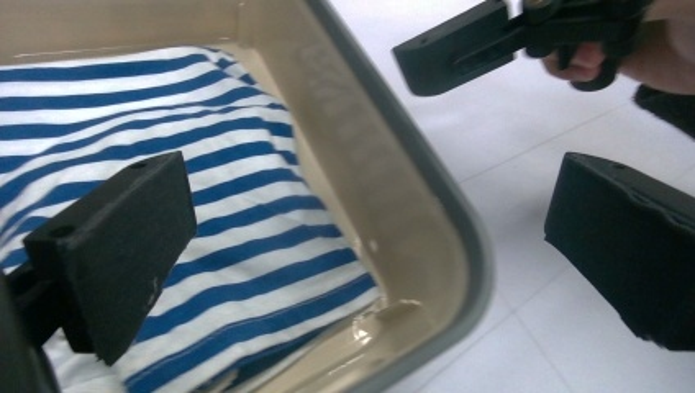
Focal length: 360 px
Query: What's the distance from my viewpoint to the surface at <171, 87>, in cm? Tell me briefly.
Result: Maybe 22.4 centimetres.
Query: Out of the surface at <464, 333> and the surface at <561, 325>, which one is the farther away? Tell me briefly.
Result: Farther: the surface at <561, 325>
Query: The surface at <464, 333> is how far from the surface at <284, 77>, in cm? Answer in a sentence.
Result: They're about 20.2 centimetres apart.
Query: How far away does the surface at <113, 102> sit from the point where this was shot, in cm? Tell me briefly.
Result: Around 20.8 centimetres.
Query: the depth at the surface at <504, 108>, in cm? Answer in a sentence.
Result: I'd estimate 33.6 centimetres.
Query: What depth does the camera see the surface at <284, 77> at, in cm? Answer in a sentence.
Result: That's 24.8 centimetres.
